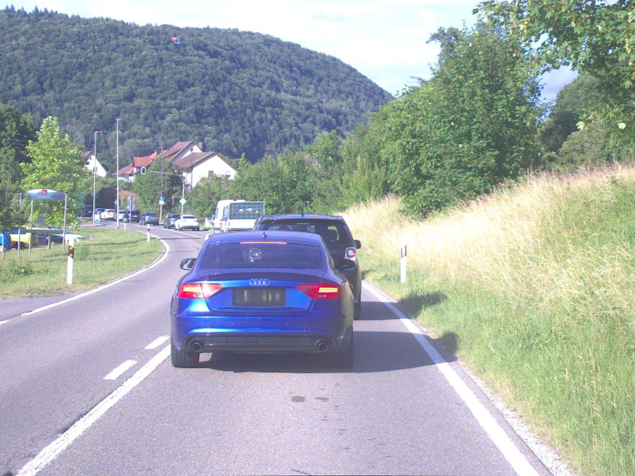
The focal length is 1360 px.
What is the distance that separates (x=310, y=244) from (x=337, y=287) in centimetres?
91

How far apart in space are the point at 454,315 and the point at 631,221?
8862 millimetres

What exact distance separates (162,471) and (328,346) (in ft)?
15.6

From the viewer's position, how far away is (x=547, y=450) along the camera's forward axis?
9142mm

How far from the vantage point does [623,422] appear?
30.2 ft

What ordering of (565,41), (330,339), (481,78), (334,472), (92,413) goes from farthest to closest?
(481,78), (565,41), (330,339), (92,413), (334,472)

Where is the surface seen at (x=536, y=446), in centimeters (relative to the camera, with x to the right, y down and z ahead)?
(150, 142, 932)

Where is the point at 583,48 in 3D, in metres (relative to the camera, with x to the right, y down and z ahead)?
(4.10, -2.90, 20.93)

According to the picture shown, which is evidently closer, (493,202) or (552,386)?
(552,386)

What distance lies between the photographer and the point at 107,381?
41.3ft

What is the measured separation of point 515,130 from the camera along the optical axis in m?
51.1

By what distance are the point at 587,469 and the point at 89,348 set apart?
8577mm

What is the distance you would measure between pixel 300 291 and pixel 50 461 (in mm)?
4534

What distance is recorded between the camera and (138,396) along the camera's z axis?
38.1 feet

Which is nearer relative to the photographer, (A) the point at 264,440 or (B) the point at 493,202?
(A) the point at 264,440

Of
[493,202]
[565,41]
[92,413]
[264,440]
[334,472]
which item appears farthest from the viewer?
[493,202]

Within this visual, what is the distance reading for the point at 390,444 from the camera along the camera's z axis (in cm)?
928

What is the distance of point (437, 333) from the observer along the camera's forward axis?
18456 mm

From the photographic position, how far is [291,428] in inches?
388

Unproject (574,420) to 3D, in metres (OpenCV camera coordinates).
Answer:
(1.73, 1.22, 9.13)

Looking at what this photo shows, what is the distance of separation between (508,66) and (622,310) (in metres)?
37.5

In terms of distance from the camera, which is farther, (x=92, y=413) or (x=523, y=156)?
(x=523, y=156)

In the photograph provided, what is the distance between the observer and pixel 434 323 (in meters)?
20.0
